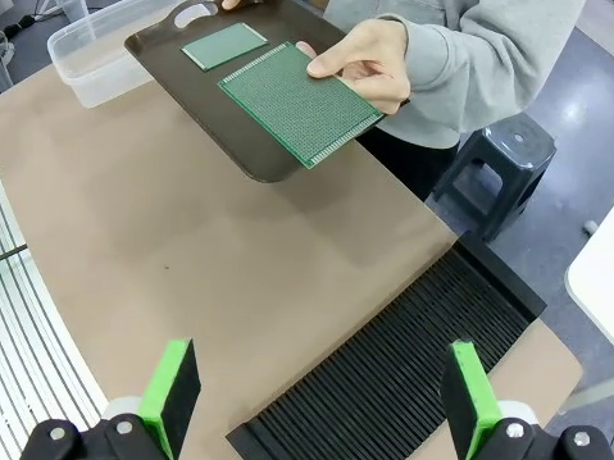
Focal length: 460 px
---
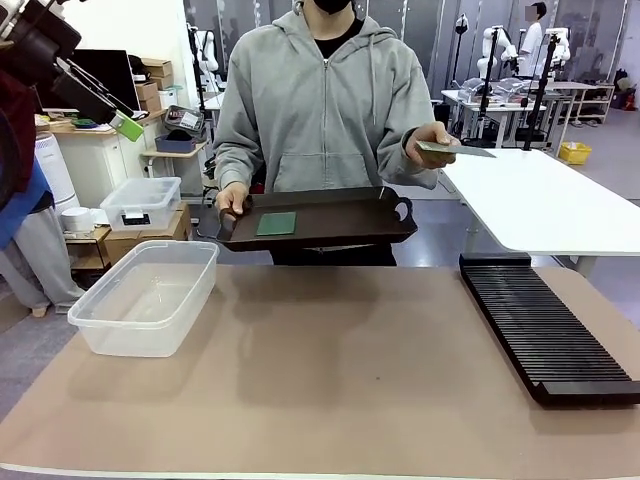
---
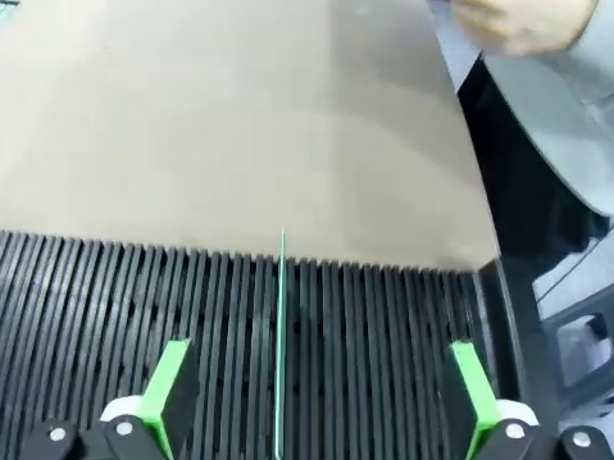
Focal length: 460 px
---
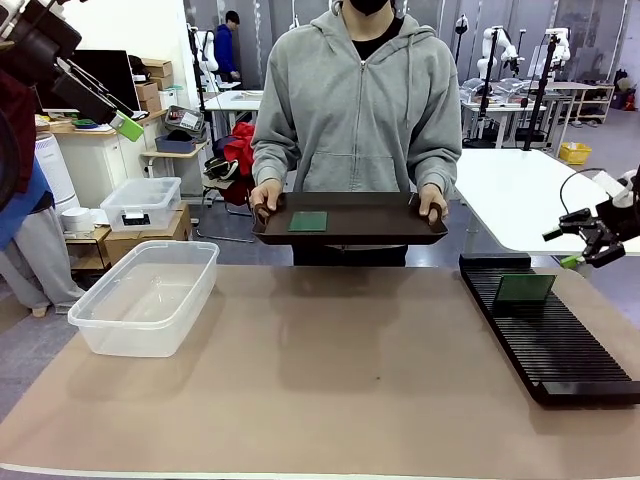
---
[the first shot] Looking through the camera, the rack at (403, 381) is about 23.9 in away.
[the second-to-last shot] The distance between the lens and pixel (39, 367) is 10.0 in.
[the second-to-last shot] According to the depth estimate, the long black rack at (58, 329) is 10.7 in from the camera.
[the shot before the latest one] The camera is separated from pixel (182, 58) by 18.4 in.
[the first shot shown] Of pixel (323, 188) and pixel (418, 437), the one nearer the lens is pixel (418, 437).
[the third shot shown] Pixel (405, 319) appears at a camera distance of 12.5 in.
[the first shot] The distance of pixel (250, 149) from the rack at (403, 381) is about 14.7 in.
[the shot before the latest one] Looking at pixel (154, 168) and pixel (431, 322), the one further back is pixel (154, 168).
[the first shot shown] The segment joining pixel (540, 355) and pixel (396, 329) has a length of 9.6 in.
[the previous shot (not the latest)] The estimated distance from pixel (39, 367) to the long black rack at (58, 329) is 1.1 in.
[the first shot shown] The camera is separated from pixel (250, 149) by 21.3 in.
